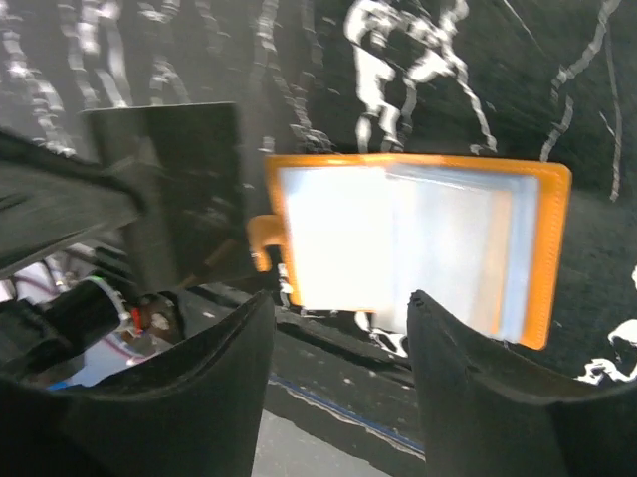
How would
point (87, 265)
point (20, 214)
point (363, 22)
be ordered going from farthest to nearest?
1. point (87, 265)
2. point (363, 22)
3. point (20, 214)

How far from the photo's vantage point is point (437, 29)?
0.605 ft

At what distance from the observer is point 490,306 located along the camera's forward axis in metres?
0.220

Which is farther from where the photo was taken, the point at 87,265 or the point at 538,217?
the point at 87,265

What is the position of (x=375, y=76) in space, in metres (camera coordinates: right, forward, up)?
(0.028, 0.210, 0.079)

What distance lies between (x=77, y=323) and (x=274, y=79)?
0.324 meters

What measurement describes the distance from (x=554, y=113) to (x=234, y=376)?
163 mm

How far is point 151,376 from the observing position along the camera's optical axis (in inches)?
3.03

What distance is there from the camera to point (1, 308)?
39.2 centimetres

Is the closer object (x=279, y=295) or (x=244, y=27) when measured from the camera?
(x=244, y=27)

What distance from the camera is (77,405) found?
1.80 inches

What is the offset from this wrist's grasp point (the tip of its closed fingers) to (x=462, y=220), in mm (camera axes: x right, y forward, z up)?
(63, 57, 30)

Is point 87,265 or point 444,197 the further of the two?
point 87,265

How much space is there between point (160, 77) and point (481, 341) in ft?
0.893

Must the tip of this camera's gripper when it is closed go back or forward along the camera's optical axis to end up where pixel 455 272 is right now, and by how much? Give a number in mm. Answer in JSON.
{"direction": "forward", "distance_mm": 72}

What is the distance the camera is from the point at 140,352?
533 mm

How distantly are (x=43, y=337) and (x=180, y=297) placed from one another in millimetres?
119

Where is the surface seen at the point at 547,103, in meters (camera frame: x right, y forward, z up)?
(0.096, 0.174, 0.056)

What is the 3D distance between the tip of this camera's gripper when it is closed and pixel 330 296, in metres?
0.119

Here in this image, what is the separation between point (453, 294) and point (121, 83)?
0.267 meters

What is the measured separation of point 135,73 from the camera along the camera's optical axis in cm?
30.0

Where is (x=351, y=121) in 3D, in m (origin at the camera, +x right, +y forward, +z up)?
(0.018, 0.229, 0.062)

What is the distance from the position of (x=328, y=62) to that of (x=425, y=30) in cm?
5.3

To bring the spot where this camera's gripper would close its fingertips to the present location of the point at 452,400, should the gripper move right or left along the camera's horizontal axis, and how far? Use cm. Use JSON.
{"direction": "right", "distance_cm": 2.3}

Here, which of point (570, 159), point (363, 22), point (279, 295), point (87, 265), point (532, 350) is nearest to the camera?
point (570, 159)

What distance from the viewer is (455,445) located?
9.2cm

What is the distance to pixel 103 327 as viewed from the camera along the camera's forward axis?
1.470 feet
